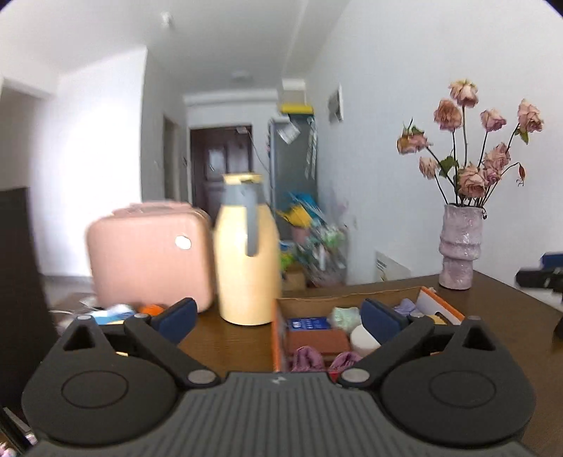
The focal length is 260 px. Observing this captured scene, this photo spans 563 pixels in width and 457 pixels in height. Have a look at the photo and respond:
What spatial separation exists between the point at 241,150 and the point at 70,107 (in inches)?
122.09

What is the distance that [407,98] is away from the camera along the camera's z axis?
1.106 meters

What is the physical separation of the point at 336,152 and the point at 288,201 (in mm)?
921

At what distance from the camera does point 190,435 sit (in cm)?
3.7

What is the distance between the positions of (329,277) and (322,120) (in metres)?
1.705

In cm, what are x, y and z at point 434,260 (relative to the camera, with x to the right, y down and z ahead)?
(71.0, 11.8, 106.3)

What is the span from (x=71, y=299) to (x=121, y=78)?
273.3cm

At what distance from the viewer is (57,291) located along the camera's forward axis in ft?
7.481

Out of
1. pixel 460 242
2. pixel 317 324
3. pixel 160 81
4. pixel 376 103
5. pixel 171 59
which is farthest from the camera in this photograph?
pixel 160 81

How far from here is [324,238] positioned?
2166mm

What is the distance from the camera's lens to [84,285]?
2431 millimetres

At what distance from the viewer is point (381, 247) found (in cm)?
160.1

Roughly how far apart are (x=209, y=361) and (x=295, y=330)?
16.7 centimetres

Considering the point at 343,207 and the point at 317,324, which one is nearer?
the point at 317,324

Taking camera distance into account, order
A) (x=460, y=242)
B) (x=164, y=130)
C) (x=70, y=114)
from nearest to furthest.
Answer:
(x=460, y=242), (x=70, y=114), (x=164, y=130)

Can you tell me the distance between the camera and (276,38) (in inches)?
91.07

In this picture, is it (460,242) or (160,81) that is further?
(160,81)

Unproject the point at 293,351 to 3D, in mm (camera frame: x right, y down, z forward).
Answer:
(21, 186, 392)

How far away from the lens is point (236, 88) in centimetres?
388.4

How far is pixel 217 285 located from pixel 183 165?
4217 millimetres

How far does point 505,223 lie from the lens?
62.1 cm

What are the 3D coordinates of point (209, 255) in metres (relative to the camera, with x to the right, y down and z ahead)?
(-0.151, 0.044, 0.554)
